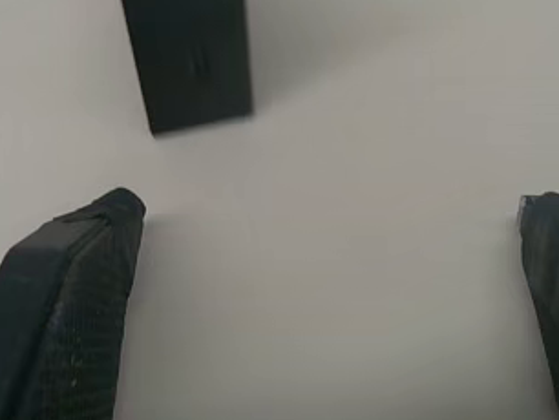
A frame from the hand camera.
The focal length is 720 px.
I want to know how far the point at [278, 81] is from the camera. Measure in inches. Tell me briefly.
Answer:
5 inches or so.
The point at [218, 347] is how far from the camera in inches? Tell me briefly.
Answer:
Close to 4 inches.
So how far away from us is the point at [174, 260] in this picture in inches? Tell me briefly.
Answer:
Maybe 4 inches.
